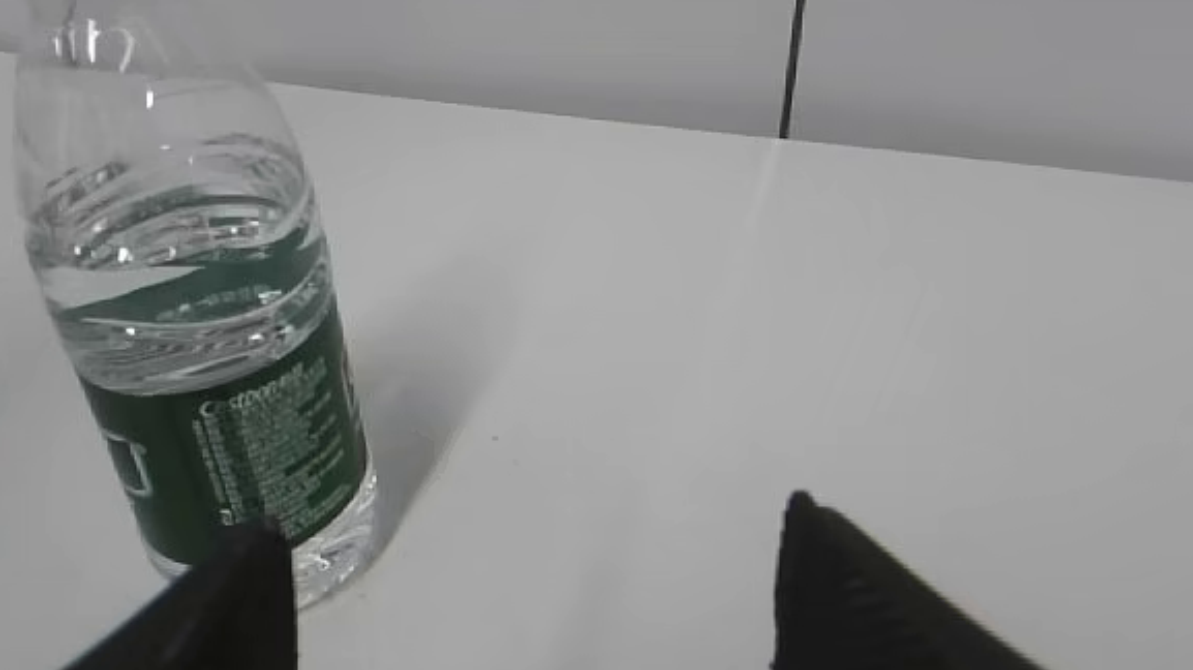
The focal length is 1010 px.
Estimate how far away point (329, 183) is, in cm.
44.8
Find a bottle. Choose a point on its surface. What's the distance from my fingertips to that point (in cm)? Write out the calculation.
Where the fingertips would meet: at (534, 567), depth ≈ 12.1 cm
Bottle: at (199, 292), depth ≈ 20.0 cm
Forward = object depth - fingertip depth = 20.0 - 12.1 = 7.9 cm
Right of the fingertips ≈ -6.6 cm
Down from the fingertips ≈ -3.8 cm
Straight-line distance = sqrt(forward^2 + right^2 + down^2) = sqrt(7.9^2 + (-6.6)^2 + (-3.8)^2) = 11.0 cm
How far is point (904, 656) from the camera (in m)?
0.09
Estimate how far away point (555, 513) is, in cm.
28.7
